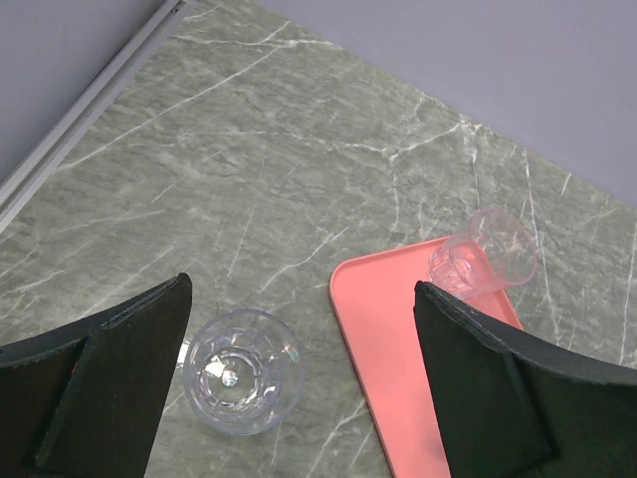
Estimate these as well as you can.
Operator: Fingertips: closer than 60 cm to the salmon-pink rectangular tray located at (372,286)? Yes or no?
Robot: yes
